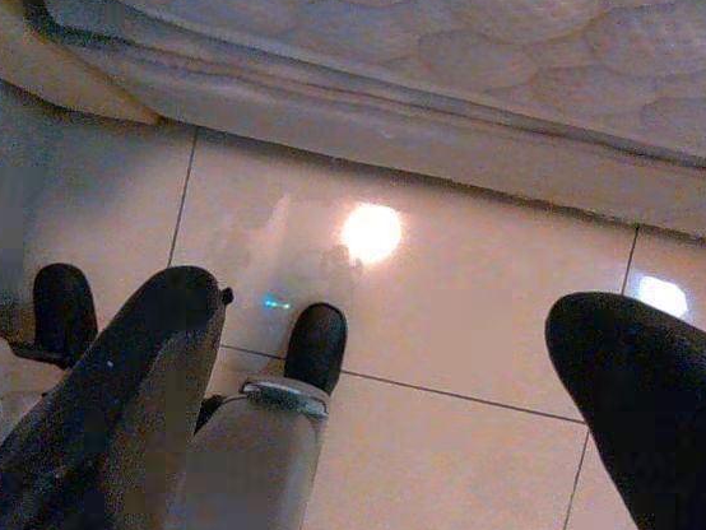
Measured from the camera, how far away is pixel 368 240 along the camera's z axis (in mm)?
647

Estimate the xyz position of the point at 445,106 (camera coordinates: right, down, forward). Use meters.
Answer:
(0.066, -0.114, 0.376)

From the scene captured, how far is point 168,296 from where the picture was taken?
0.089 meters

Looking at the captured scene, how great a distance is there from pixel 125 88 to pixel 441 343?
0.454 metres

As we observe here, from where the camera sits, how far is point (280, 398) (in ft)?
1.070

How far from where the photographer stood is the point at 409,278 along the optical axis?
651 millimetres

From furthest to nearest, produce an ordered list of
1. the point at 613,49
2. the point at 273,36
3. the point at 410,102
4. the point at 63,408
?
the point at 410,102, the point at 273,36, the point at 613,49, the point at 63,408

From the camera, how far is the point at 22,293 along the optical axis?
642mm

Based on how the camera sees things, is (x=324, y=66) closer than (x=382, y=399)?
Yes

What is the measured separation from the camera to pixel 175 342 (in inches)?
3.06

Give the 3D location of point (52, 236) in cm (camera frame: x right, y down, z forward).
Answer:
(-37.3, -3.5, 64.1)

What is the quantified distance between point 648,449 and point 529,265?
60.3 centimetres

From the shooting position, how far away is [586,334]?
0.092m

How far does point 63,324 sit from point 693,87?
0.651 m

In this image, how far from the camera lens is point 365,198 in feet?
2.110

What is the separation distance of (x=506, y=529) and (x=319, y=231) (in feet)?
1.493

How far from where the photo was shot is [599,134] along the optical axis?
36.6 centimetres

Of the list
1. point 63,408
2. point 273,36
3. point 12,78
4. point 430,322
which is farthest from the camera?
point 430,322

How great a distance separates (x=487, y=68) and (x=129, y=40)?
25.3 centimetres

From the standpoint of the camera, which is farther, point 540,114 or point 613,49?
point 540,114

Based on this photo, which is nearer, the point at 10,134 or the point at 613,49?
the point at 613,49

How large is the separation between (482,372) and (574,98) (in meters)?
0.423

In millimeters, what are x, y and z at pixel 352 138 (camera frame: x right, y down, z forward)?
(-1, -111, 456)
